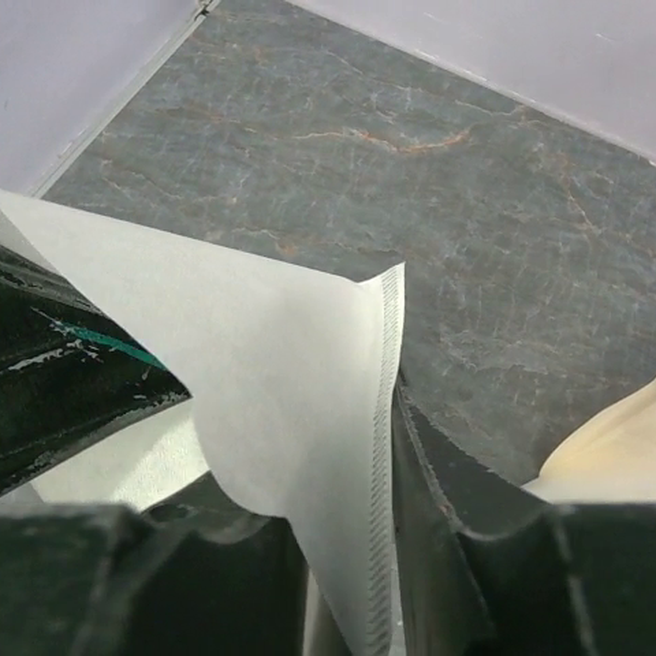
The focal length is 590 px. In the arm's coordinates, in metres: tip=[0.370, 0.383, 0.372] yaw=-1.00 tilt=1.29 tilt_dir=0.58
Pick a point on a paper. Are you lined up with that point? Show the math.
Paper: pixel (279, 403)
Where the gripper would land, going straight down: (351, 398)
Gap right in the picture ≈ -0.015 m
Gap up in the picture ≈ -0.005 m
Picture right, in the arm's axes = (cos(yaw), sin(yaw)) = (cos(-1.00), sin(-1.00)) = (0.540, -0.841)
Picture up, in the arm's axes = (-sin(yaw), cos(yaw)) = (0.841, 0.540)
Move = gap right × picture right + gap up × picture up = -0.015 × (0.540, -0.841) + (-0.005) × (0.841, 0.540) = (-0.012, 0.010) m
Goal = tip + move = (0.370, 0.383) + (-0.012, 0.010) = (0.358, 0.393) m
Distance to move = √((-0.012)² + 0.010²) = 0.016 m
Lined up (within 0.02 m)? 0.016 < 0.02, so yes
